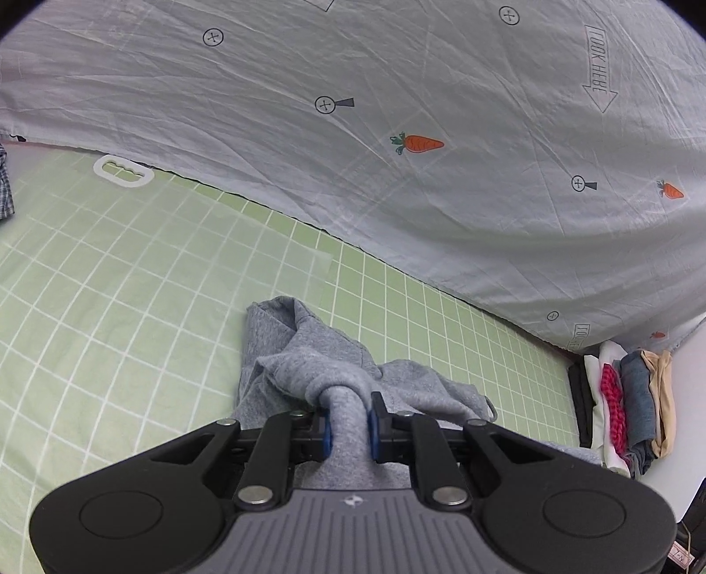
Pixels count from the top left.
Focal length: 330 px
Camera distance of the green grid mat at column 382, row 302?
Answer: Roughly 45.9 cm from the viewpoint.
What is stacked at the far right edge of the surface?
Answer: A row of folded fabric items
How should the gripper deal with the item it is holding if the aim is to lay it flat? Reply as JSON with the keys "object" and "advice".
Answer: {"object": "grey fabric", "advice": "Keep a firm pinch, lift it gently so the folds hang loose, then lower it slowly and spread it out without yanking."}
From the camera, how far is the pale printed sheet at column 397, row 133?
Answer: Somewhere near 40.6 cm.
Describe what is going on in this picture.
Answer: A black gripper is pinching a bunched-up piece of grey fabric over a green surface with white grid lines, with a pale printed sheet hanging behind and folded fabrics off to the right.
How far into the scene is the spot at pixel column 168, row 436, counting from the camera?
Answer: 22.8 cm from the camera.
